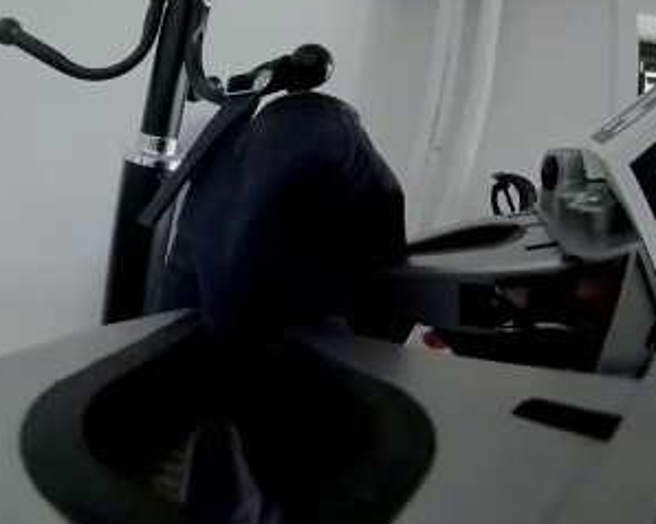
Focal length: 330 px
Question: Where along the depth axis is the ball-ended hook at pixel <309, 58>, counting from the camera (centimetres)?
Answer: About 13.1 cm.

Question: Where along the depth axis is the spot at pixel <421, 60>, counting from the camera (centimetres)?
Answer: About 142.4 cm.

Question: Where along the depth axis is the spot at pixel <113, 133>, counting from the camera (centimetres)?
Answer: About 67.4 cm.

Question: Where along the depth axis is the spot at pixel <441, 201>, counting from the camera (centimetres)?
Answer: About 147.9 cm.

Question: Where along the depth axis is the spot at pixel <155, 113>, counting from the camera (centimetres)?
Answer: About 20.2 cm.

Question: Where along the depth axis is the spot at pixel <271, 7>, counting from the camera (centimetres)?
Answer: About 87.9 cm.

